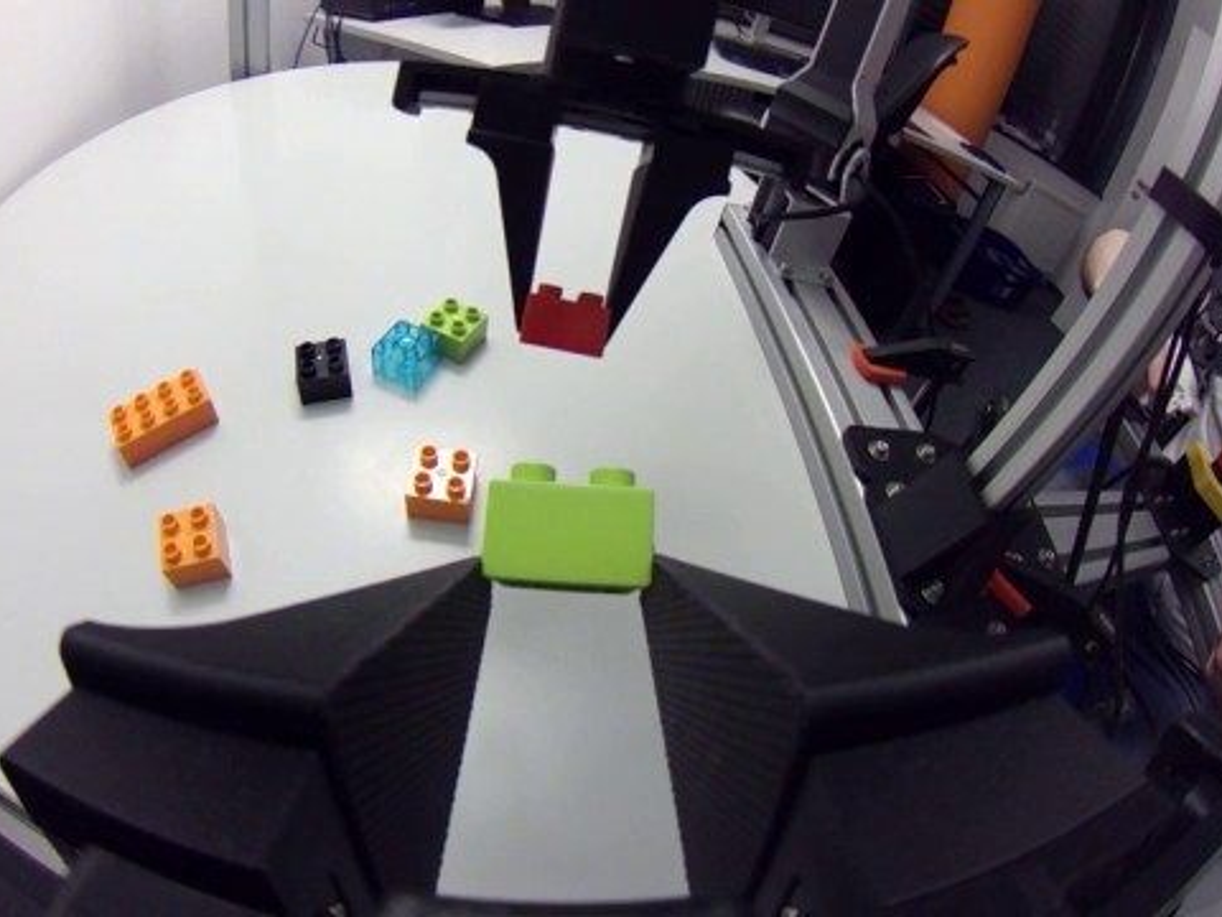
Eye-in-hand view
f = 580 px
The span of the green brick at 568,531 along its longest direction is 1.3 inches.
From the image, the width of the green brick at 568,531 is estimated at 0.8 inches.
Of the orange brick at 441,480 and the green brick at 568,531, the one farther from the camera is the orange brick.
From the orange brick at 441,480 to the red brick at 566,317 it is 4.2 inches.
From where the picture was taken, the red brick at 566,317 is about 8.3 inches away.
